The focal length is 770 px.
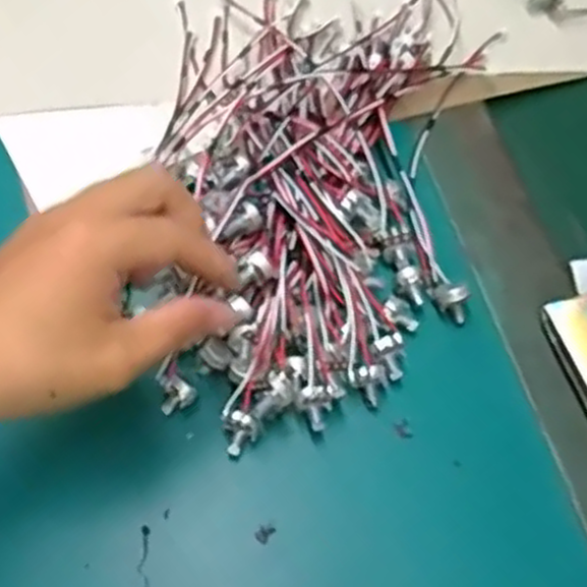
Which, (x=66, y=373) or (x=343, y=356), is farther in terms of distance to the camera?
(x=343, y=356)

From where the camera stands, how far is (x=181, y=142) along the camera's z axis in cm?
43.7

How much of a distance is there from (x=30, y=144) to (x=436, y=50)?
0.815 ft

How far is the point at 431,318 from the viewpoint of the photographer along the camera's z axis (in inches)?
16.25

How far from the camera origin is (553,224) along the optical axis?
1.492 ft

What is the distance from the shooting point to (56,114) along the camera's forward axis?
461 mm

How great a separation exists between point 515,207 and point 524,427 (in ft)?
0.434

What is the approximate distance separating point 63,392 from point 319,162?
20.5 cm

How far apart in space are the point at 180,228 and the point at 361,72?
0.648ft

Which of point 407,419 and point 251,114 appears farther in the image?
point 251,114

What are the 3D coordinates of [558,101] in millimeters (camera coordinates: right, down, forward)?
(157, -115, 494)

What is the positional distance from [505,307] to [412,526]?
12.7 cm

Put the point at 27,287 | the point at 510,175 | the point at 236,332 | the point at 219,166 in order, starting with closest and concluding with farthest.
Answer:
the point at 27,287
the point at 236,332
the point at 219,166
the point at 510,175

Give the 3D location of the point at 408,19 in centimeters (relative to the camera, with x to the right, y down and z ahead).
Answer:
(6.7, -16.2, 48.0)

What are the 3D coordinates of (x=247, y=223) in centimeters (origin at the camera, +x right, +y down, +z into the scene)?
(-2.4, -3.5, 39.1)

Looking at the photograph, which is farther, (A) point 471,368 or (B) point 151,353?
(A) point 471,368

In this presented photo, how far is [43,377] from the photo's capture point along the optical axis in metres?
0.269

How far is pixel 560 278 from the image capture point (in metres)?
0.435

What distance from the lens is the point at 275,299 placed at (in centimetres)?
37.5

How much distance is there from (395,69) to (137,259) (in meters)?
0.240

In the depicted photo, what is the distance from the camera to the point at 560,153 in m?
0.477

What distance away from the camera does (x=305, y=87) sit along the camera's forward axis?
44.0cm

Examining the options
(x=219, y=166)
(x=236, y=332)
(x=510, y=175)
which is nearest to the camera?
(x=236, y=332)
